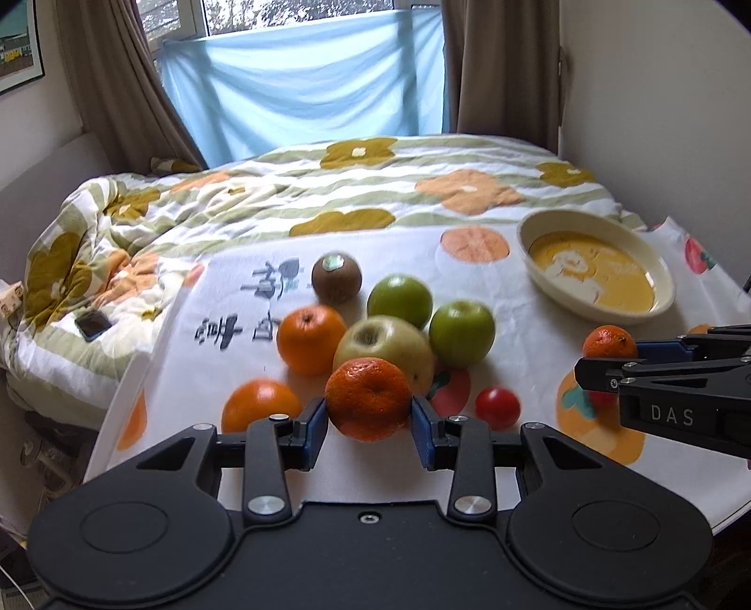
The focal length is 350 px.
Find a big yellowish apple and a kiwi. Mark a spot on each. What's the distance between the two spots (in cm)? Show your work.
Big yellowish apple: pixel (382, 345), depth ≈ 22.0 cm
Kiwi: pixel (337, 278), depth ≈ 31.9 cm
Difference in the image plane ≈ 6.8 cm
Depth difference = 31.9 - 22.0 = 9.9 cm
Distance = √(difference in the image plane² + depth difference²) = √(6.8² + 9.9²) = 12.0 cm
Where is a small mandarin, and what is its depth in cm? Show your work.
Pixel: (368, 399)
Edges: (359, 359), (379, 440)
Apparent size = √((379 - 359)² + (440 - 359)²) = 83 px
Real size ≈ 3.5 cm
Distance from the camera = focal length × real size / apparent size = 350 × 3.5 / 83 = 14.8 cm
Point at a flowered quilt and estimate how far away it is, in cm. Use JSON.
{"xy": [328, 188], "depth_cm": 96.8}
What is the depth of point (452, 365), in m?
0.265
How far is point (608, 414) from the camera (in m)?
0.224
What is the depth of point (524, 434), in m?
0.092
